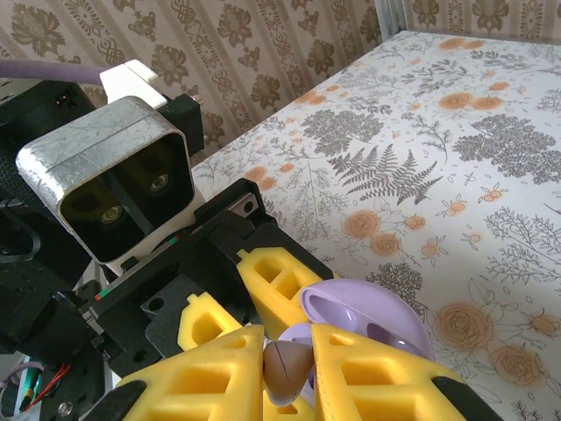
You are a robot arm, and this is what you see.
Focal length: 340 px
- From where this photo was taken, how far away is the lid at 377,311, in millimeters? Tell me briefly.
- The distance between the lens and the lid at 377,311 is 102 mm.
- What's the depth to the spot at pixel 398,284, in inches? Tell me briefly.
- The camera sees the spot at pixel 398,284 at a depth of 12.3 in.
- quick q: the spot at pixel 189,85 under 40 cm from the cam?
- no
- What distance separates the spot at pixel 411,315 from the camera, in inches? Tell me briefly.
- The camera is separated from the spot at pixel 411,315 by 4.0 in.
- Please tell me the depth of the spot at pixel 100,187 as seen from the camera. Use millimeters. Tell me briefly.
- In this image, the depth of the spot at pixel 100,187 is roughly 97 mm.
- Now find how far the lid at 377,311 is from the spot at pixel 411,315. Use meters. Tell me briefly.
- As the crow flies, the spot at pixel 411,315 to the lid at 377,311 is 0.010 m.
